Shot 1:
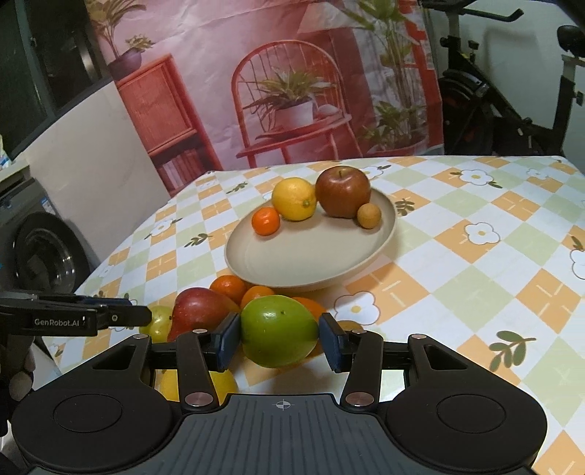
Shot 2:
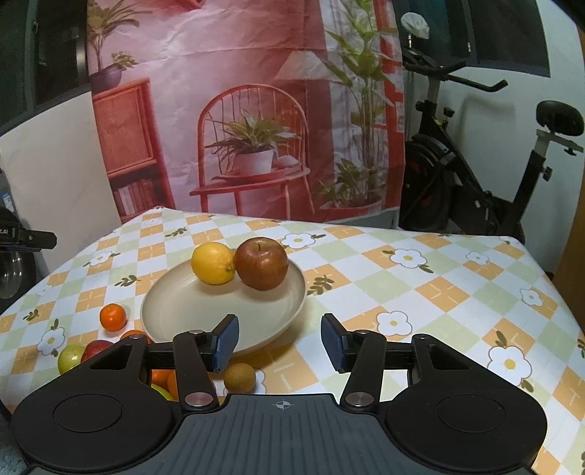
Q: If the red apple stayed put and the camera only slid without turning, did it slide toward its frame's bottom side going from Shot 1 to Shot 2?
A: no
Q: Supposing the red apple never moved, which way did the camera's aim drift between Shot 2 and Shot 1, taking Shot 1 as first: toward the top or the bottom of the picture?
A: the top
